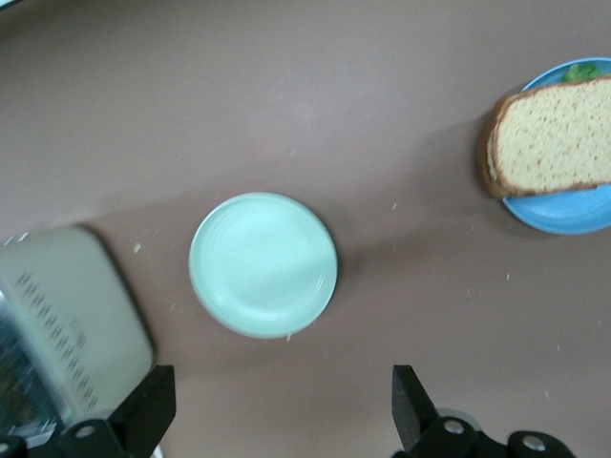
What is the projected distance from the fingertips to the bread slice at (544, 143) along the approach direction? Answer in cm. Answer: 24.1
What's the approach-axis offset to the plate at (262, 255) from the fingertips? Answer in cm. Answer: 34.4
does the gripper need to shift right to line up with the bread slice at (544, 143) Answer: Yes
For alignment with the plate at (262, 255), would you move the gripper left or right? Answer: left
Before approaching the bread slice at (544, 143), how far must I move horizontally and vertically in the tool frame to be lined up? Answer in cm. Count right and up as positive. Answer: 26.2, 13.7
